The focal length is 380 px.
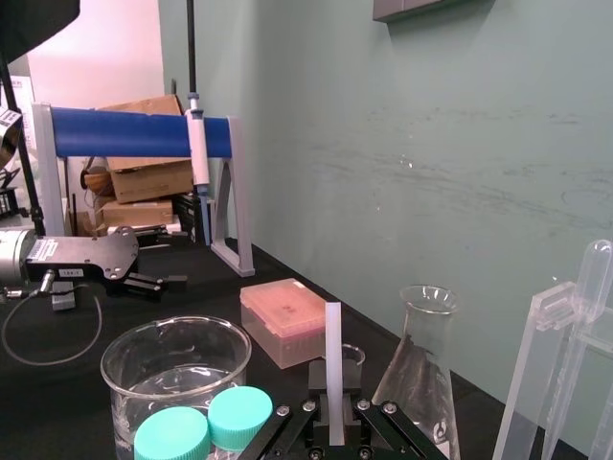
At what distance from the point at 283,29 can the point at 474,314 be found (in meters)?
0.982

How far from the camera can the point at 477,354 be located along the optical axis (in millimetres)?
711

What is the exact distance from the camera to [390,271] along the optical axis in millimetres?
884

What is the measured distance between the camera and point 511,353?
649 millimetres

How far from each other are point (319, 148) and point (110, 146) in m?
0.612

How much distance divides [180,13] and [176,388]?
2.322 meters

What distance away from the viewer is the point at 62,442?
0.320 m

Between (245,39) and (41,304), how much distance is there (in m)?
1.175

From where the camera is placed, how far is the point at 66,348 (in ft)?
1.464

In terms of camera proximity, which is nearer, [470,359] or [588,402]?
[588,402]

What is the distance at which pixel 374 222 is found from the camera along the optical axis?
2.995 feet

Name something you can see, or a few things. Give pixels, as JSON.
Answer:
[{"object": "rod", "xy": [333, 354]}]

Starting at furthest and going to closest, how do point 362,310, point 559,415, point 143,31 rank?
point 143,31
point 362,310
point 559,415

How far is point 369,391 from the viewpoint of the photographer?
0.401 m

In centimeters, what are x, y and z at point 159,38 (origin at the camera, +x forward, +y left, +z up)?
(242.9, 98.0, 128.2)

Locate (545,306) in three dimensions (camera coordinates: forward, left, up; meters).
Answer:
(0.198, -0.124, -0.037)

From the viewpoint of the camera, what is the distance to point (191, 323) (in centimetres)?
29.7

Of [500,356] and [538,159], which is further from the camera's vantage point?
[500,356]
